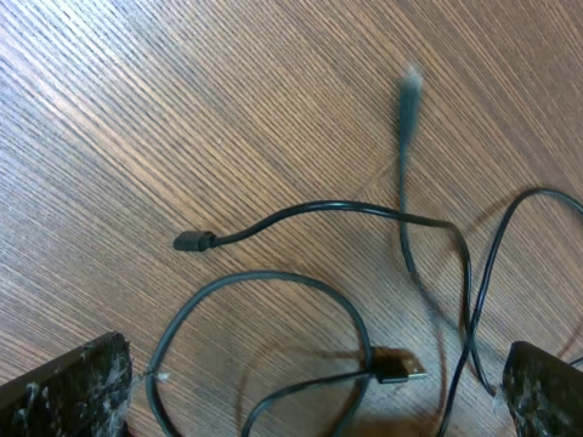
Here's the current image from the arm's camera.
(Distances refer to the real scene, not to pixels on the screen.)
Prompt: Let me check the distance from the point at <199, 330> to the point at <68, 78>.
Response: The distance is about 126 millimetres.

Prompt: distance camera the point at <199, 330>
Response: Around 199 millimetres.

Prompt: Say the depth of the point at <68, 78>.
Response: 167 millimetres, roughly.

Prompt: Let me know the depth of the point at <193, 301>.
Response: Close to 195 millimetres.

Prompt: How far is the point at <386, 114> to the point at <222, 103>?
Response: ~78 millimetres

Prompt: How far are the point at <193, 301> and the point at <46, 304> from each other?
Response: About 63 millimetres.

